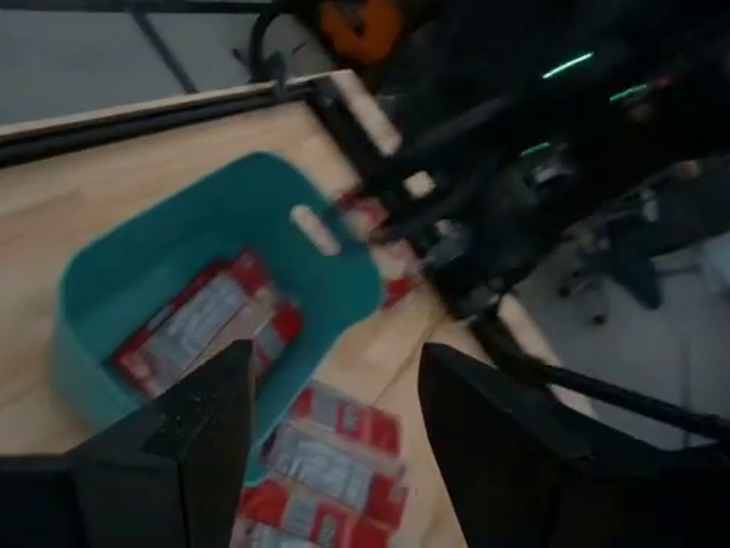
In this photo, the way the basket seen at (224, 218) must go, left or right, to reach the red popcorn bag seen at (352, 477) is right.
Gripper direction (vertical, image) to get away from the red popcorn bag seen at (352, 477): up.
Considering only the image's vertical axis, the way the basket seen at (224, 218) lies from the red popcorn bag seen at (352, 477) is up.
